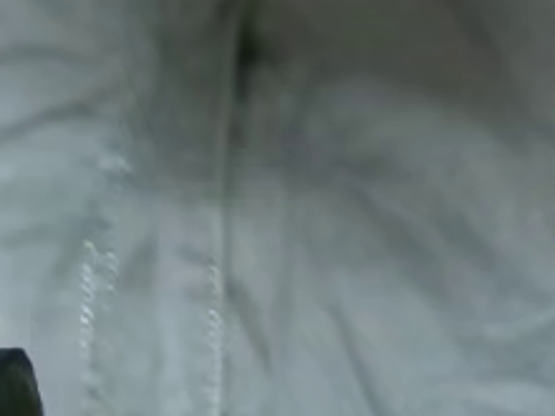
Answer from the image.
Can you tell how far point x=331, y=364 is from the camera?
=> About 26 cm from the camera.
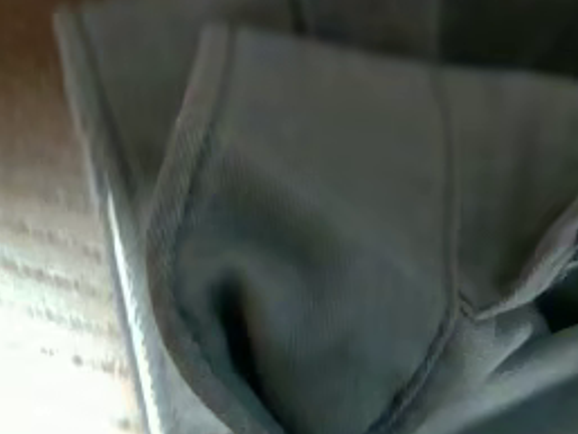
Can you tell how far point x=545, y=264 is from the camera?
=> About 14 cm from the camera.
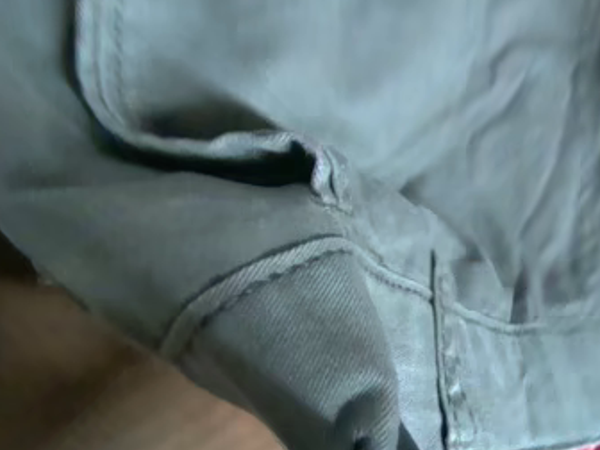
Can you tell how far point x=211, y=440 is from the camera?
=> About 13 cm from the camera.
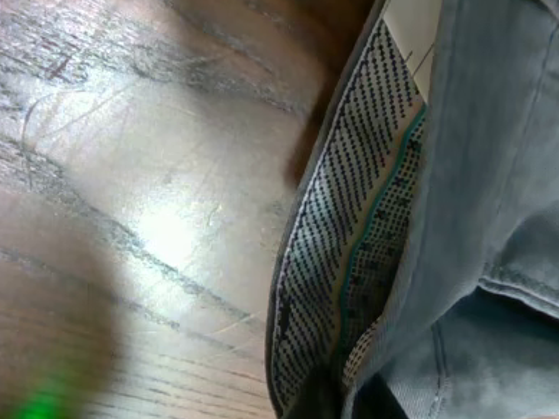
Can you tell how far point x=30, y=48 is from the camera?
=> About 11 cm from the camera.
